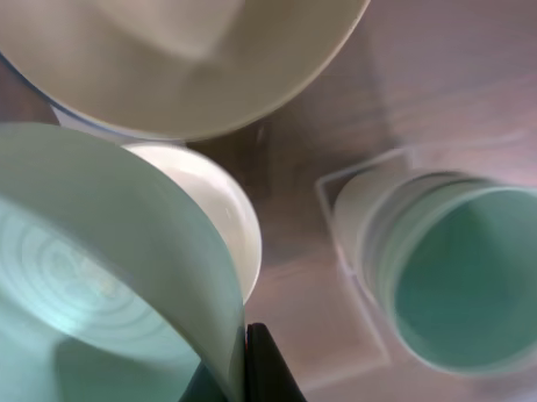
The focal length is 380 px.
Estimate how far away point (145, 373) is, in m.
0.132
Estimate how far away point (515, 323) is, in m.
0.152
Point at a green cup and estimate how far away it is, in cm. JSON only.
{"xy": [479, 271], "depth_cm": 16.9}
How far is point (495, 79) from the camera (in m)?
0.253
